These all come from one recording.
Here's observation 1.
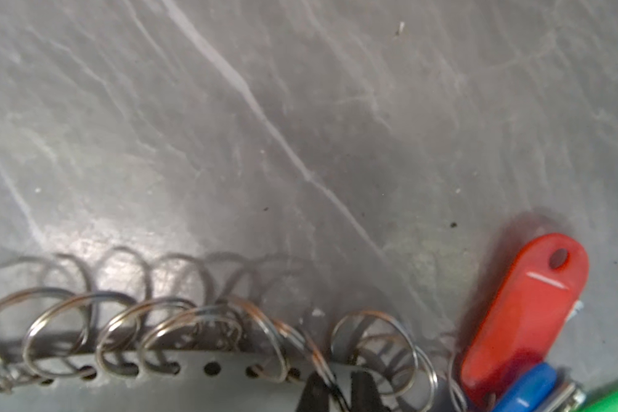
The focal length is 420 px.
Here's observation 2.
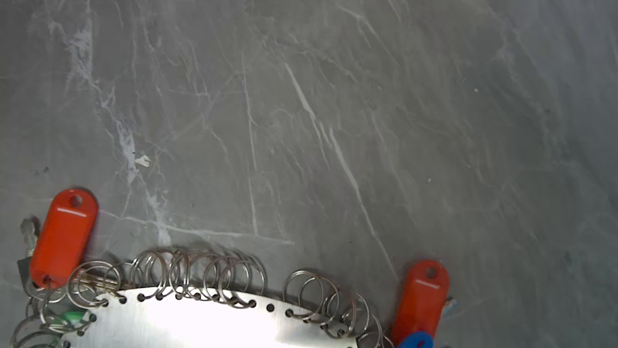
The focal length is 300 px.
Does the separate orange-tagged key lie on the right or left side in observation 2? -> left
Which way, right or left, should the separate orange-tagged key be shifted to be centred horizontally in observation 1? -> left
